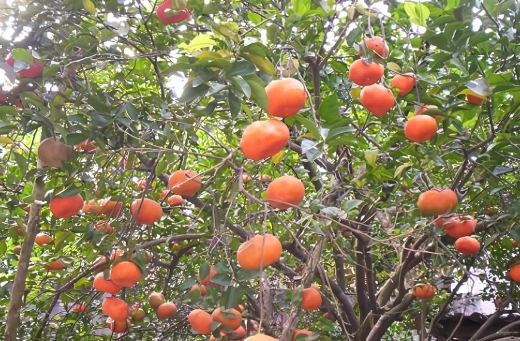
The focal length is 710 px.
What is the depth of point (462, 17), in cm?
132.2
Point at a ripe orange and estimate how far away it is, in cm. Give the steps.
Location: (264, 139)
Opposite edges: (241, 149), (288, 128)
Apparent size = √((288 − 241)² + (149 − 128)²) = 51 px
Physical size ≈ 7.9 cm
Depth = focal length × physical size / apparent size = 710 × 7.9 / 51 = 110.0 cm
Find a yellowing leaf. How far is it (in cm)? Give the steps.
Location: (198, 43)
Opposite edges: (179, 48), (212, 39)
Apparent size = √((212 − 179)² + (48 − 39)²) = 34 px
Physical size ≈ 5.5 cm
Depth = focal length × physical size / apparent size = 710 × 5.5 / 34 = 114.9 cm
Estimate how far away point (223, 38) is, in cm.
109.3
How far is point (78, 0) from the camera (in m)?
1.337
